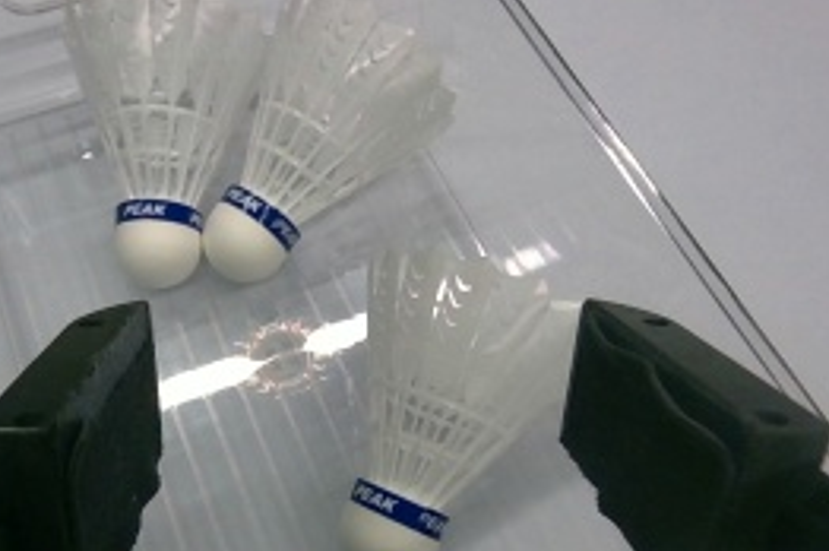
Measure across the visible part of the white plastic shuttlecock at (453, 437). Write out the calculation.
Real size ≈ 6.7 cm
Edge pixels: (442, 537), (474, 260)
Size in the image = √((474 − 442)² + (537 − 260)²) = 279 px
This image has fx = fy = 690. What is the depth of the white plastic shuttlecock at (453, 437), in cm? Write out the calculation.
Distance = focal length × real size ÷ size in the image = 690 × 6.7 ÷ 279 = 16.6 cm
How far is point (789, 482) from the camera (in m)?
0.07
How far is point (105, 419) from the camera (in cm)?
8.4
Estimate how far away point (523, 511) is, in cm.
19.4
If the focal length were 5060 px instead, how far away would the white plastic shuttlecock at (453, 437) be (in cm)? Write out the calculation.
Distance = focal length × real size ÷ size in the image = 5060 × 6.7 ÷ 279 = 121.5 cm
